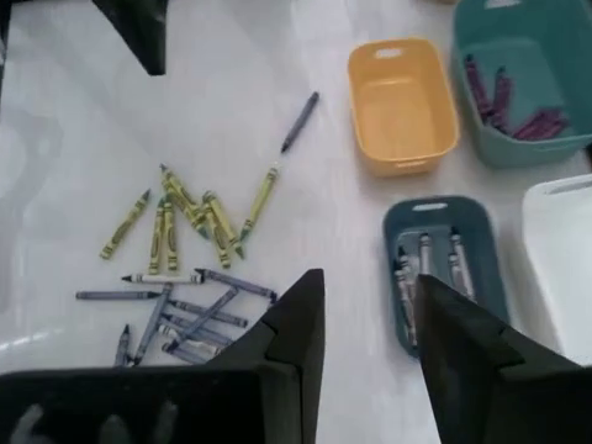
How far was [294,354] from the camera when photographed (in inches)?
2.48

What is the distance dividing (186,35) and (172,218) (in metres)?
0.271

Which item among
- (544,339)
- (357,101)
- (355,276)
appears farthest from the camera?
(357,101)

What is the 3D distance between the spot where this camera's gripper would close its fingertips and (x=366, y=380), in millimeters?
318

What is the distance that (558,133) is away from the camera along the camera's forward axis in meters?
0.440

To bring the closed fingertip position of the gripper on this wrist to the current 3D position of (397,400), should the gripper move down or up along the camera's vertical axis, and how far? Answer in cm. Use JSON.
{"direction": "down", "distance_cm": 15.5}

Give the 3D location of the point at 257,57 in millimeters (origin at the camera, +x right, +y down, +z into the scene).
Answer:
(-51, -220, 539)

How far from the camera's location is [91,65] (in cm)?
56.9

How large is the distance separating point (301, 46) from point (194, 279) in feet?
1.093

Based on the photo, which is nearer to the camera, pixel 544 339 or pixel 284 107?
pixel 544 339

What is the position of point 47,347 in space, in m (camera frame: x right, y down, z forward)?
(-0.263, 0.134, 0.448)

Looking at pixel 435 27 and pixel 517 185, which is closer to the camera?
pixel 517 185

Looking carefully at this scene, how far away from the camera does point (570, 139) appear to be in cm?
36.2

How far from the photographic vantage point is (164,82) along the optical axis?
54.4 centimetres

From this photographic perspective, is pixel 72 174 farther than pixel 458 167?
Yes

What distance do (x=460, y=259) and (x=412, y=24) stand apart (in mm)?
332

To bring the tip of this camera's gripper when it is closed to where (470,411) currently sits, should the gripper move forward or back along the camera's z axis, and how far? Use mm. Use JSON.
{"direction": "back", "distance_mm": 39}

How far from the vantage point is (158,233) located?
0.469 meters

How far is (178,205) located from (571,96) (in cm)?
48.0

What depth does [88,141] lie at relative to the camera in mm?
530

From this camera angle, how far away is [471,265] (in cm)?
39.7

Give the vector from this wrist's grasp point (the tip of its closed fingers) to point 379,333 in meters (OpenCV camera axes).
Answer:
(0.065, 0.096, 0.296)

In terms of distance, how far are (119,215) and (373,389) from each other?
1.140 ft

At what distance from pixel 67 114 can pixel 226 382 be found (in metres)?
0.609

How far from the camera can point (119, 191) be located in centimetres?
50.0

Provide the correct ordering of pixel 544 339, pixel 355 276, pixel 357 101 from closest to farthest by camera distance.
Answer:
pixel 544 339, pixel 355 276, pixel 357 101

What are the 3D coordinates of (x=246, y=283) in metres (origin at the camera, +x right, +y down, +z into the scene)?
(-0.053, 0.066, 0.437)
